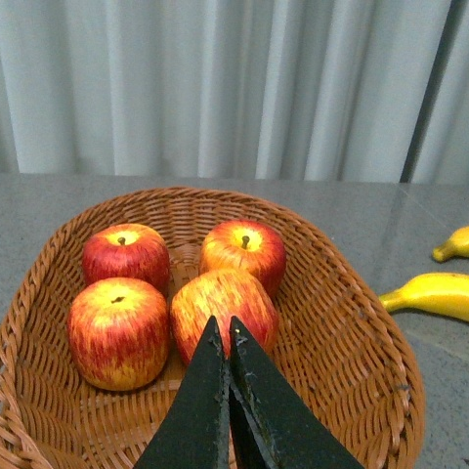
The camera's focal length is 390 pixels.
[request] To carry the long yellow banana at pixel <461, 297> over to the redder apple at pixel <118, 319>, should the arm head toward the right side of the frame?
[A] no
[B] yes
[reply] [A] no
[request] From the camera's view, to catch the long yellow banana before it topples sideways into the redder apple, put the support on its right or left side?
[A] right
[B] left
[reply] [B] left
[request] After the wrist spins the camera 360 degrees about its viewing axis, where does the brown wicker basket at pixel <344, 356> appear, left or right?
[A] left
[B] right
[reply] [B] right
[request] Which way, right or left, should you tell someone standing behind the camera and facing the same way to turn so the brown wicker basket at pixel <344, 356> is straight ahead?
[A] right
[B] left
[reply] [A] right
